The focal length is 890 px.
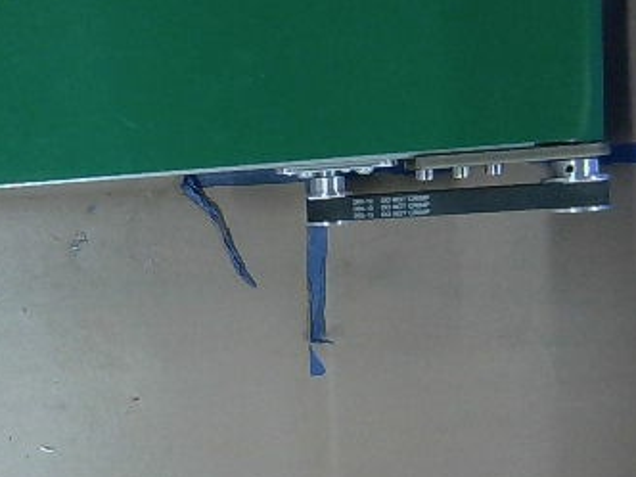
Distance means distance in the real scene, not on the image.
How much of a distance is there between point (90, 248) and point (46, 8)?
0.12m

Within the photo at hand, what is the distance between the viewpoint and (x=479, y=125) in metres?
0.37

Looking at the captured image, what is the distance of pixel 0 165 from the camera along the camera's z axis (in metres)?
0.35

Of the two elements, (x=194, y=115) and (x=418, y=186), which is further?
(x=418, y=186)

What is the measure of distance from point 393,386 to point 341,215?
0.10m

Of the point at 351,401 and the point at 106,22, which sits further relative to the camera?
the point at 351,401

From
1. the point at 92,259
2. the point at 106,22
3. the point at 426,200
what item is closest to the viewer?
the point at 106,22

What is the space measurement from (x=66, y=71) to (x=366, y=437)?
23.2 cm

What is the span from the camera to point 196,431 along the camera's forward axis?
1.457 ft

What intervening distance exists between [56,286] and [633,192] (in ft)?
0.94

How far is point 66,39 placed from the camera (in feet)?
1.17

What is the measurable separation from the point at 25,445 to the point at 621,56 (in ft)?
1.14

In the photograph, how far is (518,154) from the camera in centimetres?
37.2

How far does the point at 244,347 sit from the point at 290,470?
2.67 inches

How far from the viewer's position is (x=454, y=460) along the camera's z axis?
1.503 ft

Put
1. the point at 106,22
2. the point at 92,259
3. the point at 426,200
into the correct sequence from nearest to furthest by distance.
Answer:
the point at 106,22 < the point at 426,200 < the point at 92,259

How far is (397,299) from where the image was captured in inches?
17.68

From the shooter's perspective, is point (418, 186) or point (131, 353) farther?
point (131, 353)

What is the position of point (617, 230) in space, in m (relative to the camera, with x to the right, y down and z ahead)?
(0.145, -0.003, 0.457)

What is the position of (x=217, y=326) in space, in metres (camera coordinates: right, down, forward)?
(-0.050, 0.044, 0.441)

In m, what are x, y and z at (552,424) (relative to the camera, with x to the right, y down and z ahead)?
(0.117, 0.094, 0.461)

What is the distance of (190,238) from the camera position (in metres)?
0.44

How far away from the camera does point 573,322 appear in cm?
45.8
